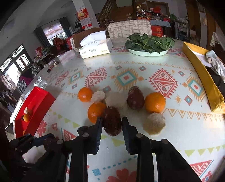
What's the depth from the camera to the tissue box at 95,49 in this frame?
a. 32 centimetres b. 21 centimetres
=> a
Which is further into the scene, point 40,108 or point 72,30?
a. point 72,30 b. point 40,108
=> a
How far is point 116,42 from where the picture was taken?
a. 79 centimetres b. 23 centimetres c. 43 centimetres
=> c
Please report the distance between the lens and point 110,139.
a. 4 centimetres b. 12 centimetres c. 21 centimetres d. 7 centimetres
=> b
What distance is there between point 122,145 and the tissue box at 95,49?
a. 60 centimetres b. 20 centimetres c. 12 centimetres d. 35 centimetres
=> d
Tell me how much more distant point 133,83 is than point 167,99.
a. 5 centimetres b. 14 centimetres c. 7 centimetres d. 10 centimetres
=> a
